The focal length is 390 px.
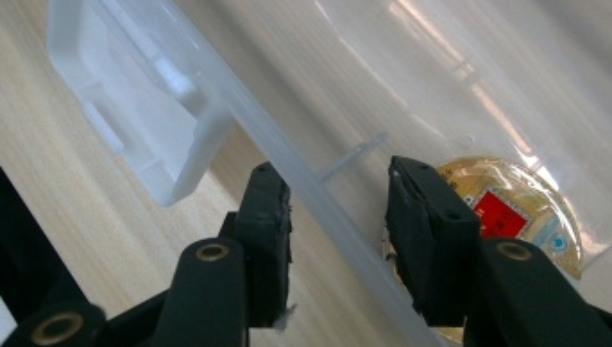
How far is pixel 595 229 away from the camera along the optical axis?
0.167 metres

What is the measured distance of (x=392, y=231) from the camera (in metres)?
0.108

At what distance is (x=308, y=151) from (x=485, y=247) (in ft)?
0.356

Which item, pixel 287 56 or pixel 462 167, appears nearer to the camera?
pixel 462 167

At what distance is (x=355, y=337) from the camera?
16.4 centimetres

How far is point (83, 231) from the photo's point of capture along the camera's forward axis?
17.5cm

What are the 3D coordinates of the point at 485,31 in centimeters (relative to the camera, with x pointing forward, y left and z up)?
(18.0, -8.4, 6.7)

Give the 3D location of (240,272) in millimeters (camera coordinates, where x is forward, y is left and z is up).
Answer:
(66, 11, -17)

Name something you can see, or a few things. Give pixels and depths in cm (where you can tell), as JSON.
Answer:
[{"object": "latch", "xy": [131, 104]}, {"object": "red label", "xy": [509, 211], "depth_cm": 14.1}]

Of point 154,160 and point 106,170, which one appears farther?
point 106,170

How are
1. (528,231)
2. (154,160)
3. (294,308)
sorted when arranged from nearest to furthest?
1. (154,160)
2. (528,231)
3. (294,308)

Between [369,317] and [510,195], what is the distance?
0.246 feet

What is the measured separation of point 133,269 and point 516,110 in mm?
186

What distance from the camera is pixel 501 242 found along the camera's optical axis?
7.6cm

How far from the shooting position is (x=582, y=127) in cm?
17.3

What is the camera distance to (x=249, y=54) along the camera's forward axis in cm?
18.1

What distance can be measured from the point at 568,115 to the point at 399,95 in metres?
0.076

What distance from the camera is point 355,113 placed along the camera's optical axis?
0.578ft
